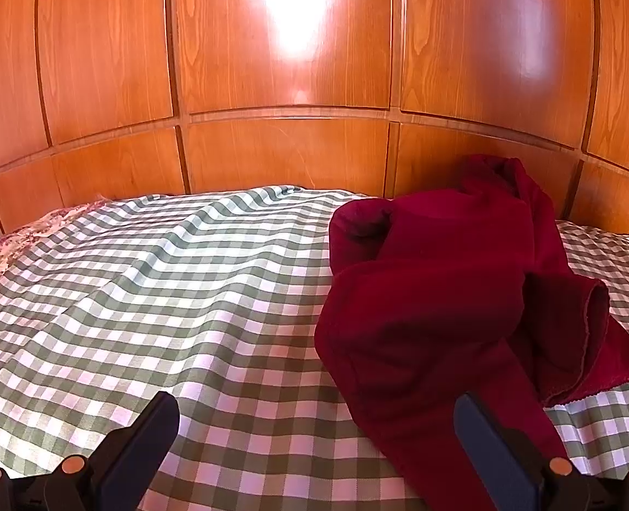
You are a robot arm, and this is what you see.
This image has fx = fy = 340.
Prompt: Find the depth of the spot at pixel [395, 267]. In inches, please. Tell me briefly.
Response: Approximately 8.9 in.

Prompt: Say the depth of the spot at pixel [160, 482]. In inches, please. Tell me briefly.
Response: Estimated at 6.1 in.

Prompt: I want the one farther from the camera, the spot at pixel [293, 124] or the spot at pixel [444, 271]. Tell me briefly.
Response: The spot at pixel [293, 124].

Prompt: What distance separates the spot at pixel [229, 36] from the camera? In inches, please. Tell me briefly.
Response: 19.2 in.

Prompt: What distance separates the spot at pixel [451, 448] from the camera? In inches, please. Tell me briefly.
Response: 6.3 in from the camera.

Prompt: Straight-line distance, the spot at pixel [444, 271] to the spot at pixel [451, 448]? In inches, please. Tell me briefly.
Response: roughly 4.3 in

